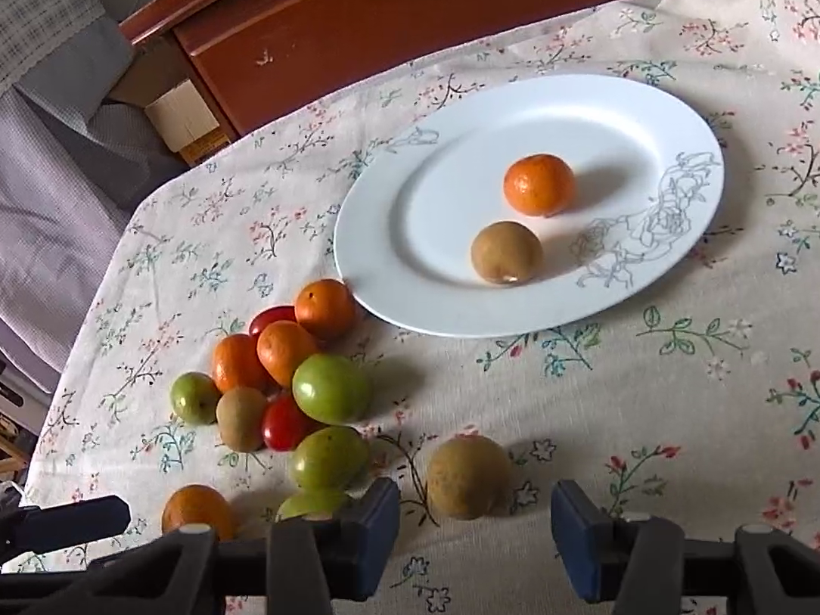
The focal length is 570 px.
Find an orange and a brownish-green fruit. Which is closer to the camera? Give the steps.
Orange: pixel (538, 184), depth ≈ 24.7 cm
Brownish-green fruit: pixel (467, 470), depth ≈ 18.0 cm
Compare the depths: 18.0 < 24.7
Closer to the camera: brownish-green fruit
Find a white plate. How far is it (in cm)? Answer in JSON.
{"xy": [644, 156], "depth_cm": 27.1}
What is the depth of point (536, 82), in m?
0.33
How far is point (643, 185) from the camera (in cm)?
25.8
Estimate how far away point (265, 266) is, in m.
0.33
